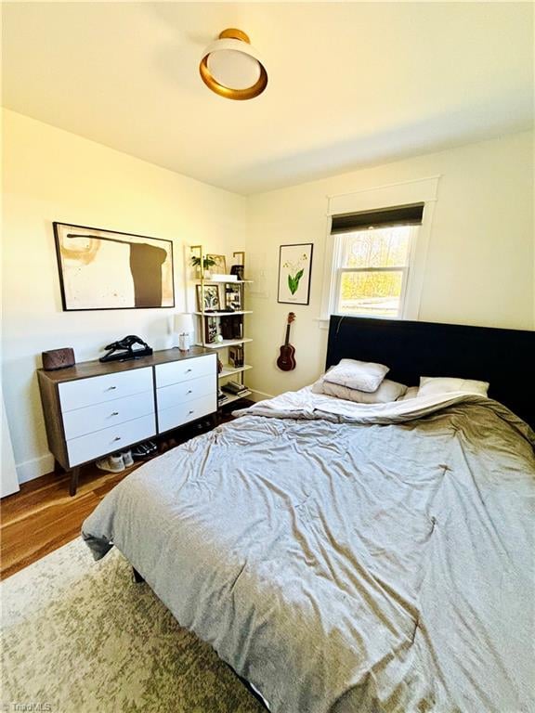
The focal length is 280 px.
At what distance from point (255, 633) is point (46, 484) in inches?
80.8

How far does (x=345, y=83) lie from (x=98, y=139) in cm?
176

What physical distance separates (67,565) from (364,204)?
10.8 feet

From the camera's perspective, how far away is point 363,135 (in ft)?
6.22

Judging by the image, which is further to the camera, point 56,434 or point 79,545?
point 56,434

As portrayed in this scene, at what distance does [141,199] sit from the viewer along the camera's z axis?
7.88 ft

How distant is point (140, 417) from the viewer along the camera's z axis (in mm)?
2201

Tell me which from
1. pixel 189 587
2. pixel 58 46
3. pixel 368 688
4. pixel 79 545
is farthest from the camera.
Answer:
pixel 79 545

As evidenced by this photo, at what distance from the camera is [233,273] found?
3.25 meters

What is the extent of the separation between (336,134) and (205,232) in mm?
1570

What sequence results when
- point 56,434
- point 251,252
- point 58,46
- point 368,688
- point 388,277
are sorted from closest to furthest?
point 368,688 → point 58,46 → point 56,434 → point 388,277 → point 251,252

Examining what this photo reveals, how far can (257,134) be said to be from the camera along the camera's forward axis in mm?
1896

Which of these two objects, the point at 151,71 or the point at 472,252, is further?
the point at 472,252

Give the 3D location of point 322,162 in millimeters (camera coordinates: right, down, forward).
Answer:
(462, -1627, 2322)

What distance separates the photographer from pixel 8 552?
4.99 feet

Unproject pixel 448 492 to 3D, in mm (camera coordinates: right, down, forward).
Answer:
(757, 570, 1163)

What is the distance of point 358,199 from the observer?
2.51m

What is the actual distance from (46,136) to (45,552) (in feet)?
8.48

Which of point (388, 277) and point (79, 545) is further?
point (388, 277)

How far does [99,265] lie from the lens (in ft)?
7.21

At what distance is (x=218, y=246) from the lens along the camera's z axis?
313cm

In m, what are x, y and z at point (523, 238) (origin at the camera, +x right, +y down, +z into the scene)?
(1.75, -0.81, 1.90)

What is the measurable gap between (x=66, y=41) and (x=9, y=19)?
19 cm
